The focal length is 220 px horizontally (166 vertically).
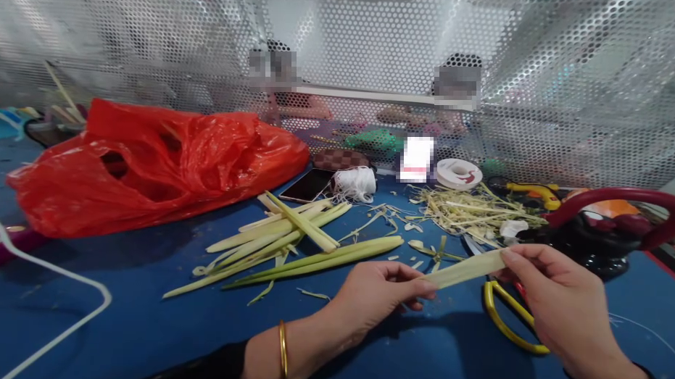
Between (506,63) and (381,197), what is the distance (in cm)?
43.2

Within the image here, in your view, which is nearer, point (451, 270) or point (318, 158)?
point (451, 270)

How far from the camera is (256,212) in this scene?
0.463 metres

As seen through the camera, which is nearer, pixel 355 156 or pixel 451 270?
pixel 451 270

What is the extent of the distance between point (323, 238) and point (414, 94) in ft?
1.481

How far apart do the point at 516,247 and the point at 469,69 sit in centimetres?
45.9

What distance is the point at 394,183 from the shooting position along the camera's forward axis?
1.860ft

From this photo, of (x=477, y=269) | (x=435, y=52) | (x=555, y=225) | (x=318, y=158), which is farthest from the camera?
(x=318, y=158)

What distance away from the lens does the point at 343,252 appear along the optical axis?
338 mm

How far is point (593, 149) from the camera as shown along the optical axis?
0.410 meters

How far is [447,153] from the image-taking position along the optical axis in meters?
0.556

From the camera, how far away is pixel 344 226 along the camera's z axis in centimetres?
41.9

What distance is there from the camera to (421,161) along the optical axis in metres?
0.551

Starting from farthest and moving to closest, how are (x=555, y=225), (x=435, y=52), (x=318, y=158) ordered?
1. (x=318, y=158)
2. (x=435, y=52)
3. (x=555, y=225)

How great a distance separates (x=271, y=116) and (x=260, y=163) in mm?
247

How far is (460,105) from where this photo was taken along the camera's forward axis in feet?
1.517

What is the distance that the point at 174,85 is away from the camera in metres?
0.640

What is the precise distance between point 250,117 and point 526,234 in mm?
540

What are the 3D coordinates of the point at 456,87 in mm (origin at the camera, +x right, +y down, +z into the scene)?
(254, -291, 442)

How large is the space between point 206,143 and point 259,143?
0.453 feet

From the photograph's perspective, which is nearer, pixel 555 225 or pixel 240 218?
pixel 555 225

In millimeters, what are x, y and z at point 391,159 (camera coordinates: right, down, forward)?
(158, -117, 634)

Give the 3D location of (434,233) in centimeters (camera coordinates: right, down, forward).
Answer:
(17.9, 10.8, 39.7)
